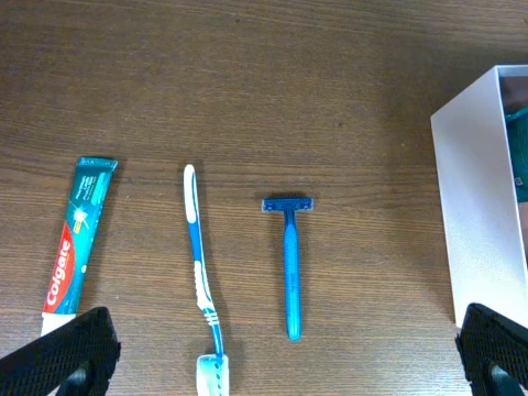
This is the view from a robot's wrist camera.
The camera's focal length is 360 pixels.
| closest to end effector among the toothpaste tube at (x=94, y=168) and the blue razor at (x=286, y=205) | the blue razor |
| sideways and up-down end effector shift to the toothbrush at (x=213, y=363) | left by 0.06 m, down by 0.16 m |
| depth at the toothbrush at (x=213, y=363) | 0.27 m |
